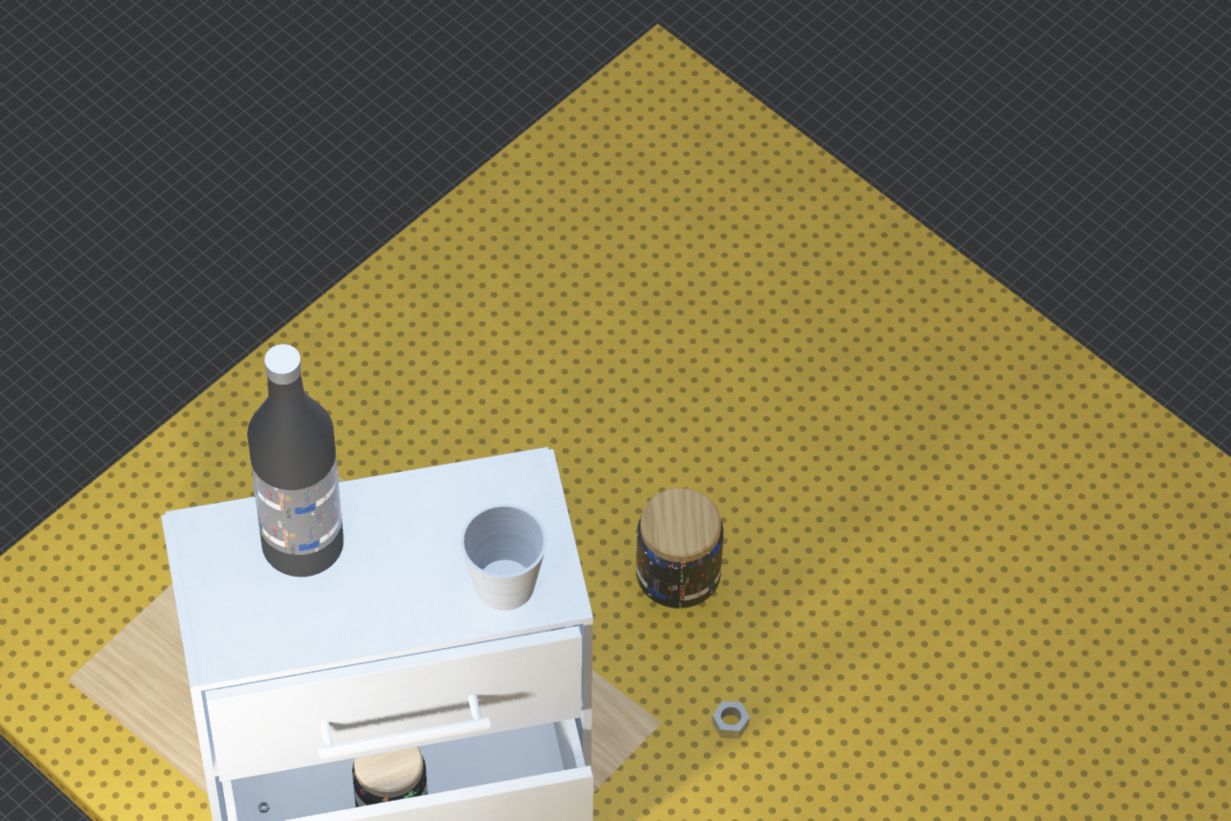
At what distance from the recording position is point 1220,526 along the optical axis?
3972 mm

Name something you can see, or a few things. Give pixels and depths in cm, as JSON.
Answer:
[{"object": "bottle", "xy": [294, 473], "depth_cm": 338.5}, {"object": "nut", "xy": [730, 710], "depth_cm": 383.8}]

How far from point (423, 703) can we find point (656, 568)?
384 millimetres

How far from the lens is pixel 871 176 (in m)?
5.245

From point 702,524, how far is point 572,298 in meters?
0.383

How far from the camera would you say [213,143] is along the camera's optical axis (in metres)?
5.264

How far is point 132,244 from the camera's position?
5.170m

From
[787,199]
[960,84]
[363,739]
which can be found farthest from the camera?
[960,84]

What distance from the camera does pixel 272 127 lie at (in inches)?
207.88

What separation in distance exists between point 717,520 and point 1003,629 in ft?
1.034

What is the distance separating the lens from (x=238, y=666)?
348.2cm

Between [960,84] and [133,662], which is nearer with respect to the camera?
[133,662]

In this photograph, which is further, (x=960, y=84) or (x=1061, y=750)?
(x=960, y=84)

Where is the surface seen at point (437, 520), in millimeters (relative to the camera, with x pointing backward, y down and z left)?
(-3568, 102, 165)

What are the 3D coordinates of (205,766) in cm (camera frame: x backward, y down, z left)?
(-359.6, 33.1, 38.1)

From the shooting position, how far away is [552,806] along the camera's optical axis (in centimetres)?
365.6

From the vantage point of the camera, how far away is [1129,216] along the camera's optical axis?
17.101ft

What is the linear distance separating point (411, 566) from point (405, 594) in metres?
0.030
